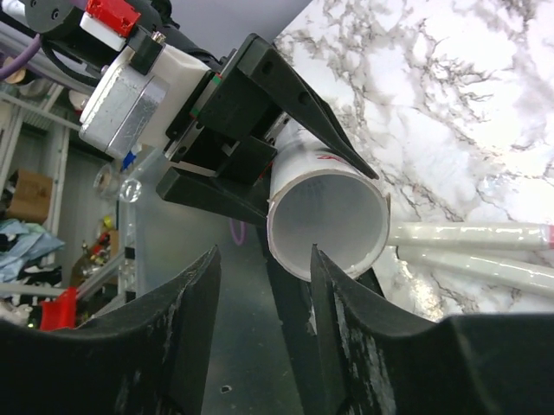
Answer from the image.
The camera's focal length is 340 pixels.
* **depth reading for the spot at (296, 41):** 66.1 cm
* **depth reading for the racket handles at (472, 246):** 32.6 cm
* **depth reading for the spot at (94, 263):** 200.0 cm
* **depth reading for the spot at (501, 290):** 33.2 cm
